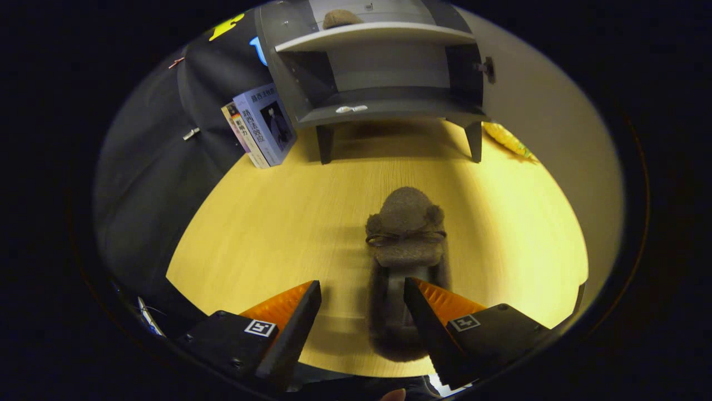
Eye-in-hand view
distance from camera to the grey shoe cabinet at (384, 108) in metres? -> 0.246
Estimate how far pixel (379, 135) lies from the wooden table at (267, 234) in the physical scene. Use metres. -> 0.363
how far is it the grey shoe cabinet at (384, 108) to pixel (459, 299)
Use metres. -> 0.293
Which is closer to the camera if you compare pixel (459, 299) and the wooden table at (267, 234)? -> pixel (459, 299)
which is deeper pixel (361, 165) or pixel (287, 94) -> pixel (361, 165)
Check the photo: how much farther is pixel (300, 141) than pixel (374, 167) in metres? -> 0.157
